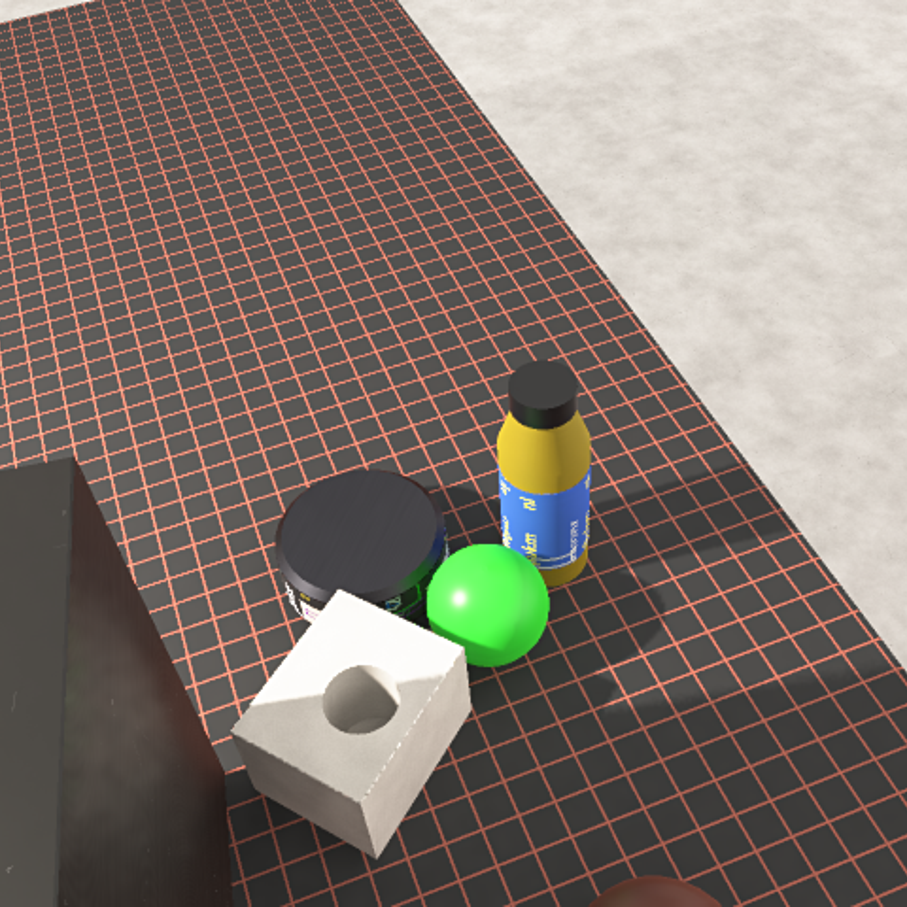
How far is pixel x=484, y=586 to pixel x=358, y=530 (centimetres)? 8.3
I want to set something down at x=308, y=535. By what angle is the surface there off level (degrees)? 0
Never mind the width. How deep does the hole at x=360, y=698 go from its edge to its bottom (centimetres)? 4.6
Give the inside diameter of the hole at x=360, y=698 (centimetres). 3.3
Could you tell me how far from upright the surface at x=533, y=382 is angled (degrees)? 90
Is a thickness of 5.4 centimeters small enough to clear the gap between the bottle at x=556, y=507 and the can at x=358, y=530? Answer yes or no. No
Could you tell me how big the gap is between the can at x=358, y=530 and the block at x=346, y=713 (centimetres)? 0.6
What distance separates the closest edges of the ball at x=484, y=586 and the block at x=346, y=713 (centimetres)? 1.0
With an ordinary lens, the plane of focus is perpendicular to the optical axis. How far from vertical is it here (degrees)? 48
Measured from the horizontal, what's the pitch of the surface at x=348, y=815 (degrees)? 90
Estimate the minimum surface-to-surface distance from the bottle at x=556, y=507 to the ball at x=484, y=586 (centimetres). 0.8
